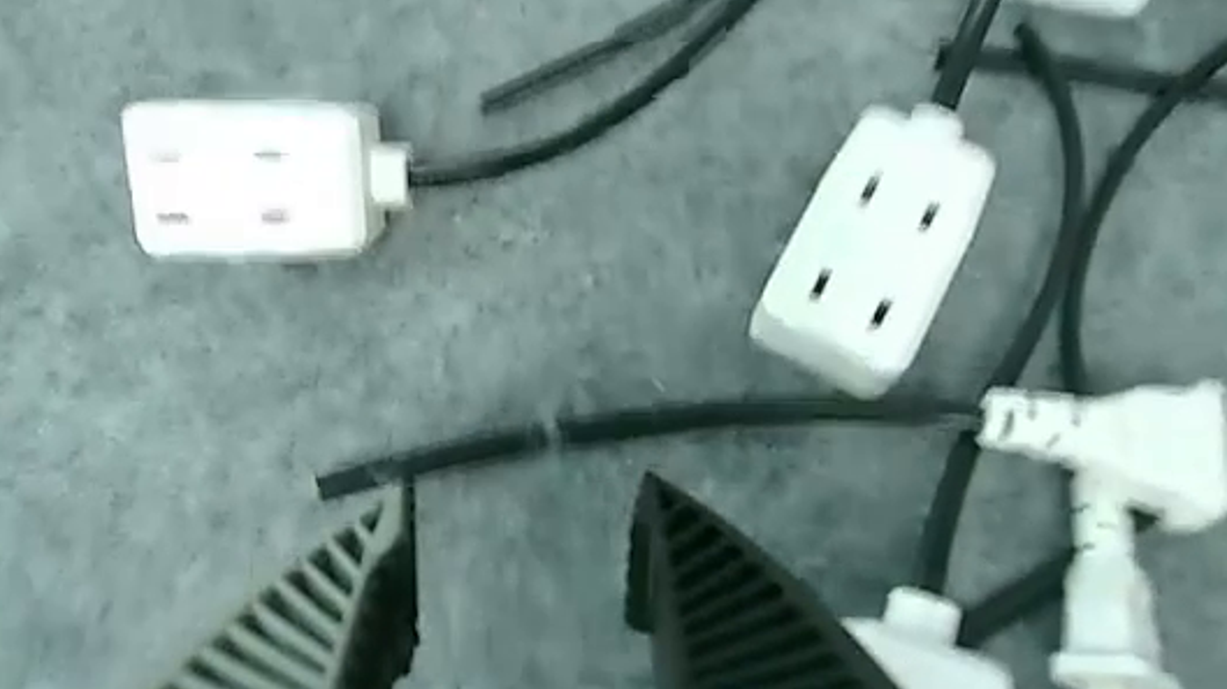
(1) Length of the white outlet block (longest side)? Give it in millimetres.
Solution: 57
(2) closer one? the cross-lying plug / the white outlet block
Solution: cross-lying plug
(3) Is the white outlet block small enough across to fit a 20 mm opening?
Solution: no
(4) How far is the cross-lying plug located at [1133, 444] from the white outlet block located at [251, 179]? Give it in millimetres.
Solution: 169
